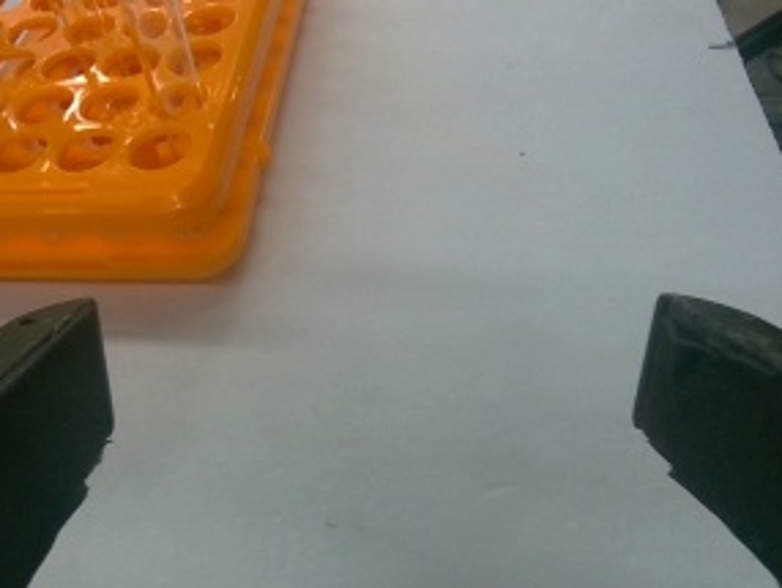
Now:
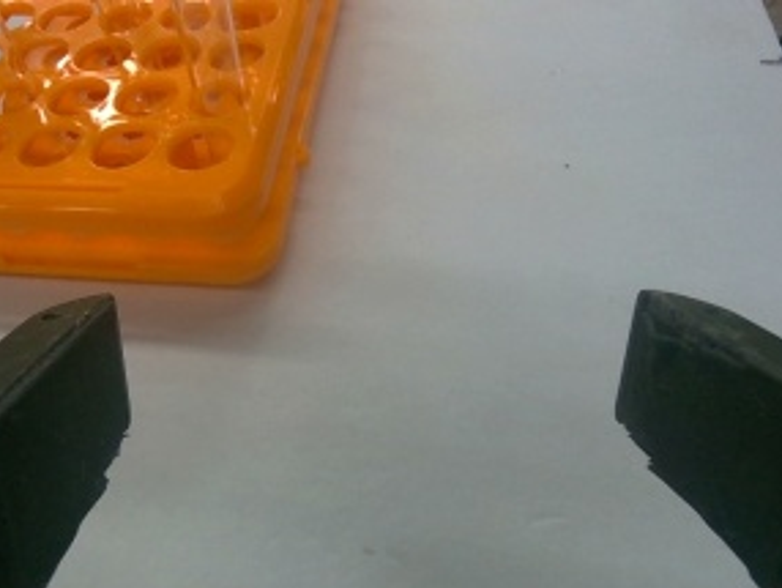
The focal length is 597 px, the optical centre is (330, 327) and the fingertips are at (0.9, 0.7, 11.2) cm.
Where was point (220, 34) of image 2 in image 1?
[174, 40]
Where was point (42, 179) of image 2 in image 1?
[10, 184]
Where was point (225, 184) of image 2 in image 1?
[183, 182]
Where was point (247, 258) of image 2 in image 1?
[209, 253]
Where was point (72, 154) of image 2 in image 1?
[38, 160]
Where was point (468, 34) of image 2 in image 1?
[428, 31]
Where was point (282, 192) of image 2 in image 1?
[244, 190]
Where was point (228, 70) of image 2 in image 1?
[187, 74]
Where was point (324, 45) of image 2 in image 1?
[285, 47]
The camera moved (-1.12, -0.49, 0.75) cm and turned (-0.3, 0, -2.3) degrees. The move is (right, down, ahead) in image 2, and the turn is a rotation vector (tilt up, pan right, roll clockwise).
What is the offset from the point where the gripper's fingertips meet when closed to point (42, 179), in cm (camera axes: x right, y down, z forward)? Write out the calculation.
Match in image 1: (10, 184)
Lens distortion: small
Corrected for the turn = (10, 184) rotated by (0.3, 0, 2.3) degrees = (16, 168)
Disparity in x = 16 - 42 = -26 px
Pixels from centre = 16 - 330 = -314 px
Depth = (focal length * move right - pixels from centre * move ahead) / disparity = (597 * (-1.12) - (-314) * 0.75) / (-26) = (-668.64 - (-235.5)) / (-26) = -433.14 / (-26) = 16.7 cm
Right of the camera = (x - centre x) * depth / focal length = (42 - 330) * 16.7 / 597 = -8.1 cm
Down from the camera = (y - centre y) * depth / focal length = (179 - 327) * 16.7 / 597 = -4.1 cm
From the fingertips = (right, down, depth) - fingertips = (-8.1, -4.1, 16.7) - (0.9, 0.7, 11.2) = (-9.0, -4.8, 5.5) cm
Would the fingertips close on that exact spot? no
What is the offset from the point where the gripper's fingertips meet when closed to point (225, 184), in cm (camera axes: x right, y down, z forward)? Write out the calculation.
Match in image 1: (183, 182)
Lens distortion: small
Corrected for the turn = (183, 182) rotated by (0.3, 0, 2.3) degrees = (189, 173)
Disparity in x = 189 - 225 = -36 px
Pixels from centre = 189 - 330 = -141 px
Depth = (focal length * move right - pixels from centre * move ahead) / disparity = (597 * (-1.12) - (-141) * 0.75) / (-36) = (-668.64 - (-105.75)) / (-36) = -562.89 / (-36) = 15.6 cm
Right of the camera = (x - centre x) * depth / focal length = (225 - 330) * 15.6 / 597 = -2.7 cm
Down from the camera = (y - centre y) * depth / focal length = (184 - 327) * 15.6 / 597 = -3.7 cm
From the fingertips = (right, down, depth) - fingertips = (-2.7, -3.7, 15.6) - (0.9, 0.7, 11.2) = (-3.6, -4.4, 4.4) cm
Would the fingertips close on that exact spot? no
